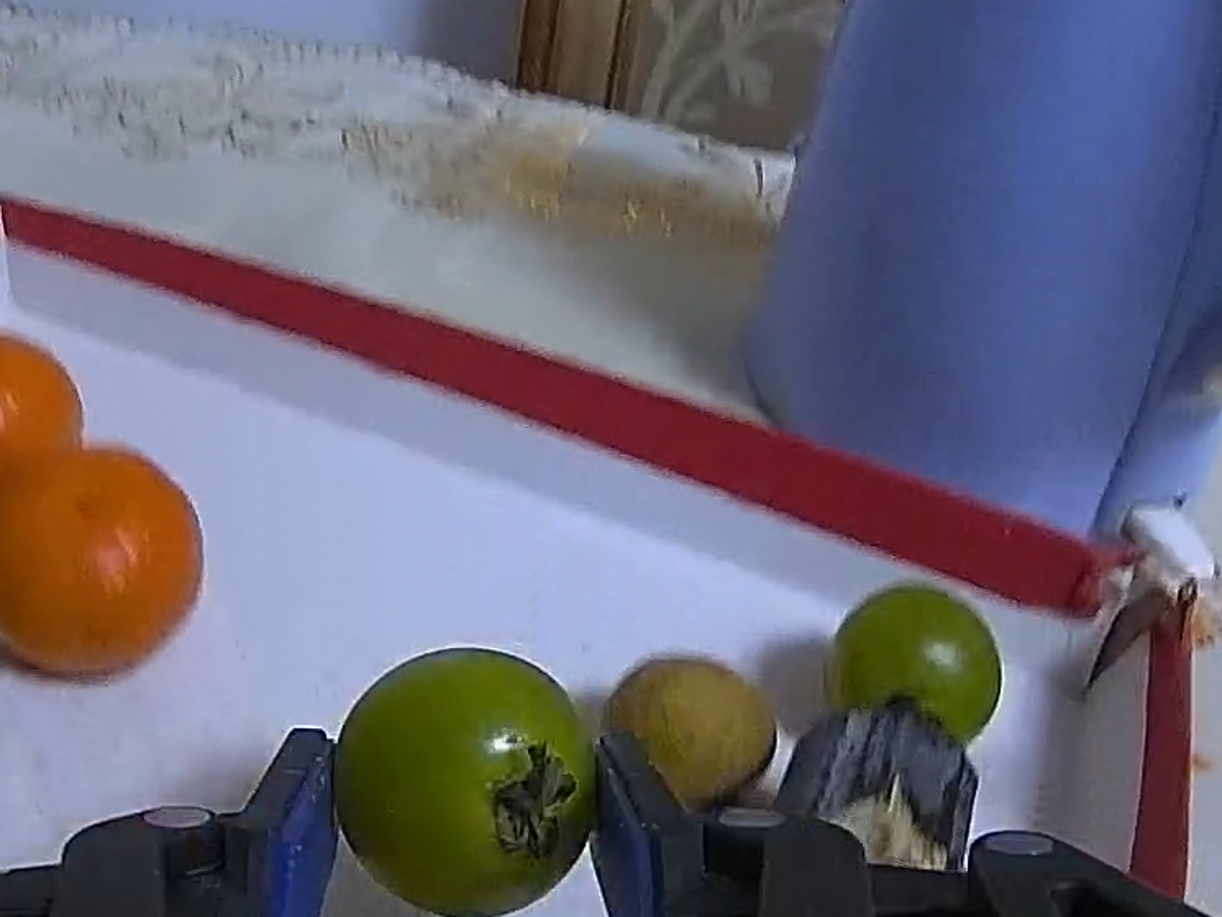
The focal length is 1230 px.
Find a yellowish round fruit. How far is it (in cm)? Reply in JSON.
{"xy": [691, 724], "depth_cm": 20.0}
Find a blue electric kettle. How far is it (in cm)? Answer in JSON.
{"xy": [1117, 64], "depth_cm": 24.3}
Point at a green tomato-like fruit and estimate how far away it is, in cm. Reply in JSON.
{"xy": [461, 778], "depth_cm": 12.6}
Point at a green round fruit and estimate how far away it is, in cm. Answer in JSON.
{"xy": [916, 658], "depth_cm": 21.1}
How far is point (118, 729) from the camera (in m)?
0.22
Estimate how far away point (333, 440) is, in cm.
30.0
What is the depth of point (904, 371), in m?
0.30
